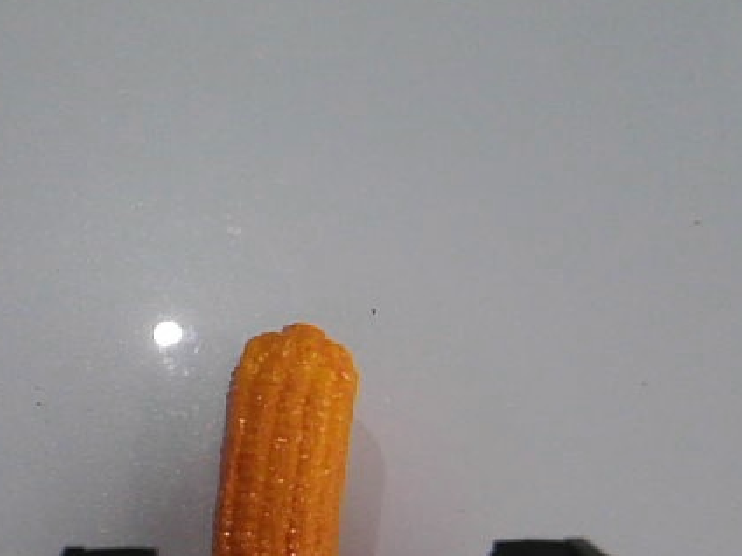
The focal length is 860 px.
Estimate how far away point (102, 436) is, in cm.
33.8
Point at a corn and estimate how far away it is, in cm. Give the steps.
Location: (294, 387)
Endpoints: (215, 521), (337, 535)
Size in the image = √((337 - 215)² + (535 - 521)²) = 123 px
Actual size ≈ 4.1 cm
Depth = focal length × actual size / size in the image = 860 × 4.1 / 123 = 28.7 cm
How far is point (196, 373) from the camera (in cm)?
34.9
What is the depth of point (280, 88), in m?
0.420
